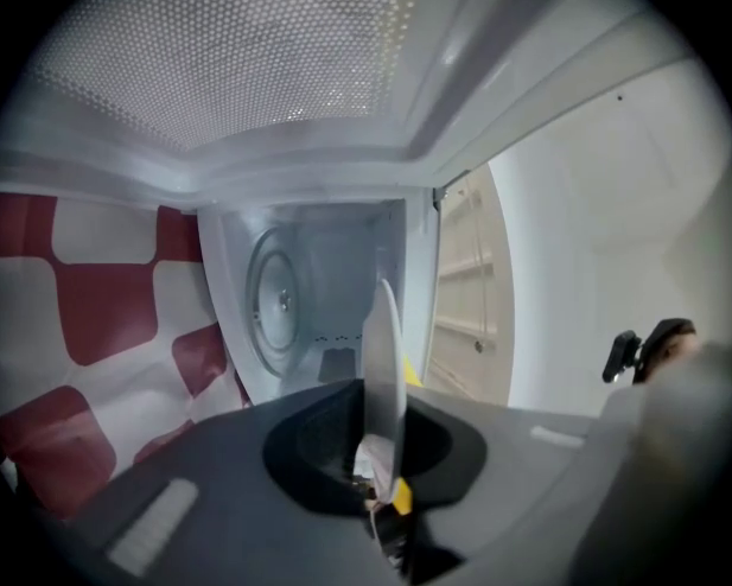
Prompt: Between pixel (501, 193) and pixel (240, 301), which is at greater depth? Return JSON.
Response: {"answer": "pixel (501, 193)"}

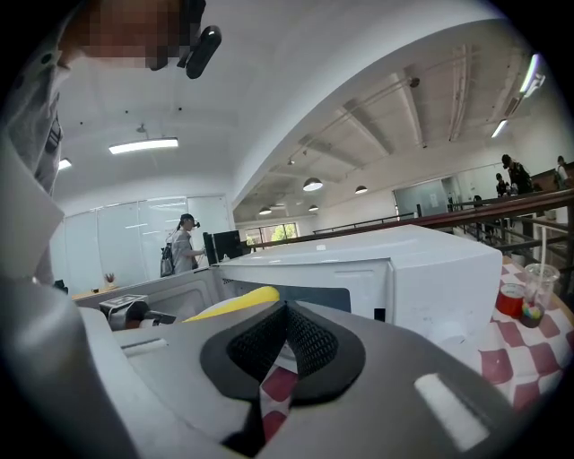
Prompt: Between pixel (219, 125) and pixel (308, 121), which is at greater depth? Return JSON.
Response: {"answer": "pixel (219, 125)"}

